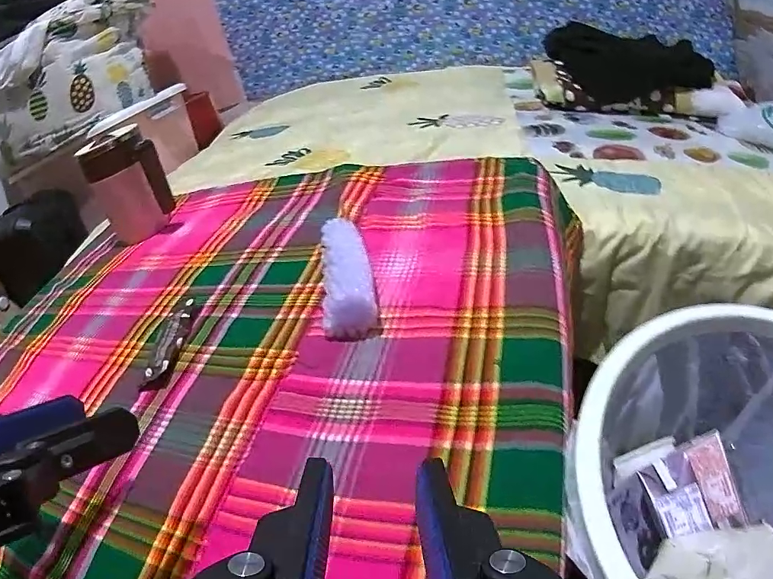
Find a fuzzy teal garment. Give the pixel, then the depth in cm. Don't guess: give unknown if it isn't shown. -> unknown
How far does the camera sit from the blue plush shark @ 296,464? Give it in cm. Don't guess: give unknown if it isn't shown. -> unknown
Give the pixel coordinates of a wrapper. Don't guess: give unknown if it isn't shown. -> 166,347
